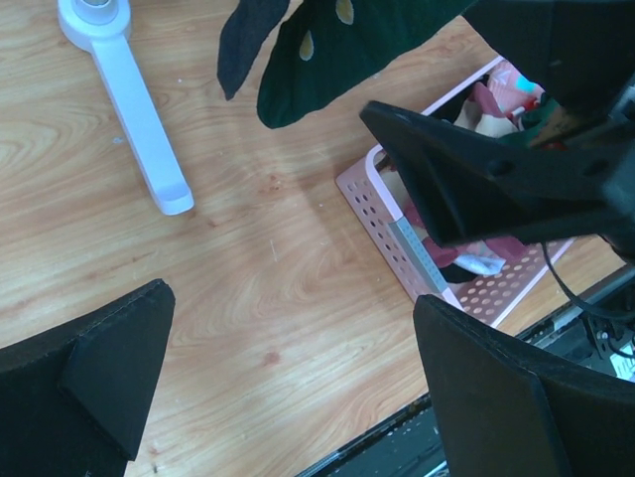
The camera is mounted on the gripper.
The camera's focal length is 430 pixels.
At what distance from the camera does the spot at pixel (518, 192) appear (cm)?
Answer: Maybe 16.1 centimetres.
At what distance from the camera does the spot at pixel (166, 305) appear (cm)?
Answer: Maybe 14.1 centimetres.
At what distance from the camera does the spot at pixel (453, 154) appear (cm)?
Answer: Maybe 17.8 centimetres.
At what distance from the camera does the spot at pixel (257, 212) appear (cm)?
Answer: Maybe 42.1 centimetres.
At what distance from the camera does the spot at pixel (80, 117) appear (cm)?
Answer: Maybe 36.1 centimetres.
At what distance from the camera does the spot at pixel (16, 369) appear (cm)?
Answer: Maybe 6.9 centimetres.
